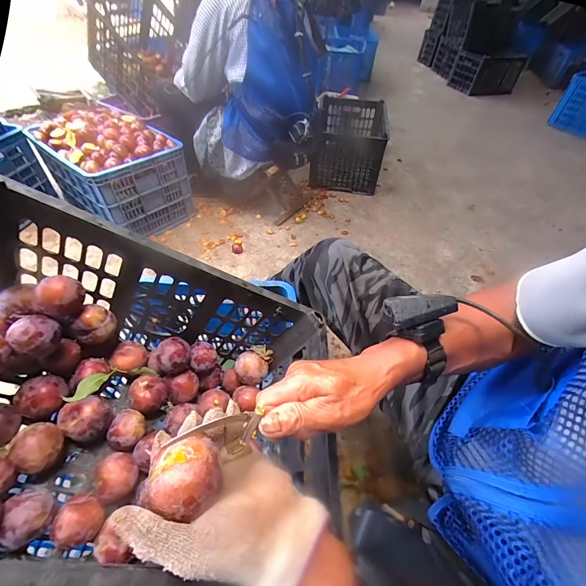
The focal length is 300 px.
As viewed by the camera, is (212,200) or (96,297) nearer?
(96,297)

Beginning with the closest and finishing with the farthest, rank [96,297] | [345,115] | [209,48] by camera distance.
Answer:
[96,297], [209,48], [345,115]

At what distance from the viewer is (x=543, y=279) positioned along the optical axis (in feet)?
0.995

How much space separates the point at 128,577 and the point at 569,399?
35.8cm

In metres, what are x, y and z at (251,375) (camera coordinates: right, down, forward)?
(-0.077, 0.151, 0.547)

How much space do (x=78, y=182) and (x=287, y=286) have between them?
917 mm

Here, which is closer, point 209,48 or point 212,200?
point 209,48

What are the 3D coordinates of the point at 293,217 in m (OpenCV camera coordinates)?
(0.001, -0.348, 1.381)

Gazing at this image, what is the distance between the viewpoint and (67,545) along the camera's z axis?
0.350 meters

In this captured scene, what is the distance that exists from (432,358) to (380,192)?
1.510 meters

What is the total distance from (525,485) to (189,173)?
1572 millimetres

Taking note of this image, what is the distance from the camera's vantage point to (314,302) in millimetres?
594

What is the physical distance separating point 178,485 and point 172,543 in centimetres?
3.5

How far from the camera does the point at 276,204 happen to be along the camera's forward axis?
1442 mm

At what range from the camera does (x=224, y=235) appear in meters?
1.302

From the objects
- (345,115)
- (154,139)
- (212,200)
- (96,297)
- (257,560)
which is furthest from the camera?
(345,115)

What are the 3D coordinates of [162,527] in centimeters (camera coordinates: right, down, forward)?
(-9.6, 17.2, 21.8)

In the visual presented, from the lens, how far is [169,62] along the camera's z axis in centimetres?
149.9

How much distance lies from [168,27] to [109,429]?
5.768 feet

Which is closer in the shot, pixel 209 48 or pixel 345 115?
pixel 209 48

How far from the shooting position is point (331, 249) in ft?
1.760

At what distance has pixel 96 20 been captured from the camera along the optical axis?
48.22 inches

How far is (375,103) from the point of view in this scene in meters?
1.832
